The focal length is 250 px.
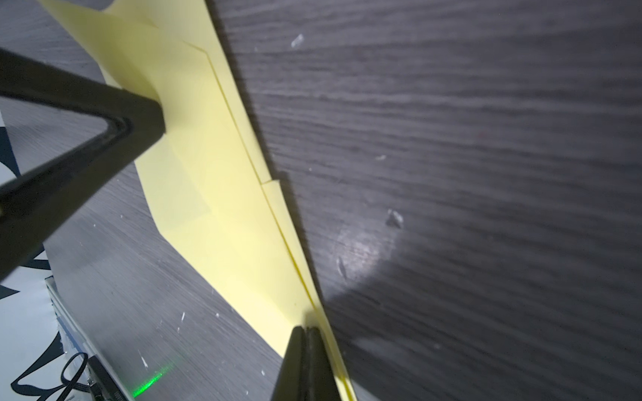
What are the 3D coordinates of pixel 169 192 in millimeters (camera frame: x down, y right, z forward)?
(-4, -73, 119)

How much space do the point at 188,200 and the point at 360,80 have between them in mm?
89

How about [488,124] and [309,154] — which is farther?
[309,154]

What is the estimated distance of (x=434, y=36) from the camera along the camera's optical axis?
0.053m

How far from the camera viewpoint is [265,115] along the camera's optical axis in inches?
3.18

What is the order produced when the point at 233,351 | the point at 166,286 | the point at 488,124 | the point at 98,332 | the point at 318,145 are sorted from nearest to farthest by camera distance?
1. the point at 488,124
2. the point at 318,145
3. the point at 233,351
4. the point at 166,286
5. the point at 98,332

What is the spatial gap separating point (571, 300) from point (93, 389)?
49.3 cm

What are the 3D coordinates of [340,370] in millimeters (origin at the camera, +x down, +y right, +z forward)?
(59, 7, 94)

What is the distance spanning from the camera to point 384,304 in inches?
3.05

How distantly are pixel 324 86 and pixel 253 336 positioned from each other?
0.355 ft

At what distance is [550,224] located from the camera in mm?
52

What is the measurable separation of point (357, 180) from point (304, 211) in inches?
0.87

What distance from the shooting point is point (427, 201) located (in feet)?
0.207

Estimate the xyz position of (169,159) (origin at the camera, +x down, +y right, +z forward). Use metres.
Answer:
(-0.017, -0.067, 0.109)

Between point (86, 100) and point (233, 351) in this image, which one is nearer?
point (86, 100)

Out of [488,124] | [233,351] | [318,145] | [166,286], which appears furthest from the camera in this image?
[166,286]

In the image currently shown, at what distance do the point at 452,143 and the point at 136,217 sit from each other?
0.582 feet

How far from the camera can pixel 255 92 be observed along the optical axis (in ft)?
0.263

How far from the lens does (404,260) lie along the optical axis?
7.1 cm

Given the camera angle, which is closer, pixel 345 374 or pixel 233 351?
pixel 345 374

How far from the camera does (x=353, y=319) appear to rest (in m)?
0.085

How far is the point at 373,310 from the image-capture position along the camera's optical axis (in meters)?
0.080
